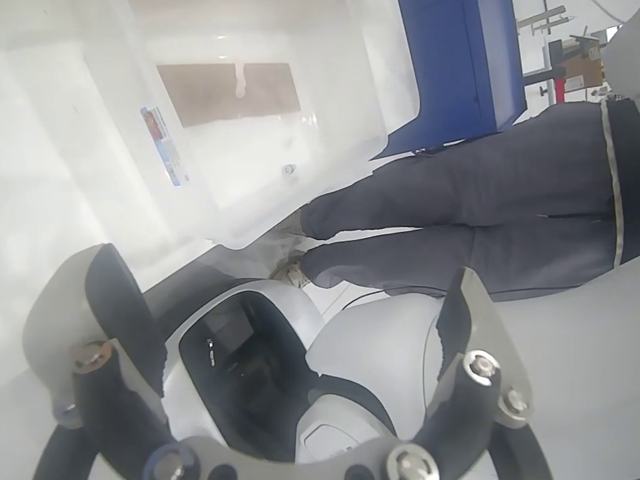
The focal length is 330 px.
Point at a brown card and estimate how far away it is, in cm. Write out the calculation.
Position in the image: (204, 93)
Endpoints: (225, 63), (233, 118)
Size in the image = √((233 - 225)² + (118 - 63)²) = 56 px
Actual size ≈ 6.3 cm
Distance from the camera = focal length · actual size / size in the image = 330 · 6.3 / 56 = 37.1 cm
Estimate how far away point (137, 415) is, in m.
0.071
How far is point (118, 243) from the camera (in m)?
0.273
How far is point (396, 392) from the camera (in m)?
0.375
